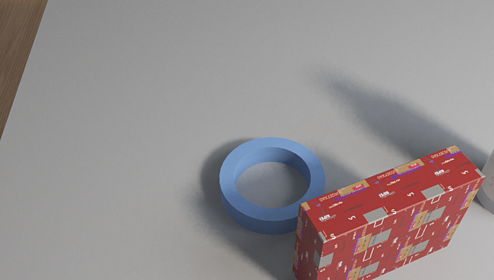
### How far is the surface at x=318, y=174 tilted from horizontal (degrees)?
0°.

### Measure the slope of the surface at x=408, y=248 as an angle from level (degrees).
90°.

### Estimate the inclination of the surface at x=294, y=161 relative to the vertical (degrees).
0°.

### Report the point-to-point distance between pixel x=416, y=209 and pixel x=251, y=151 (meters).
0.189 m.

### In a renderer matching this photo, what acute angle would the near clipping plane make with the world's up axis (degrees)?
48°.

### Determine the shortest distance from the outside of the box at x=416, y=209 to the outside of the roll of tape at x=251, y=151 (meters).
0.036 m.

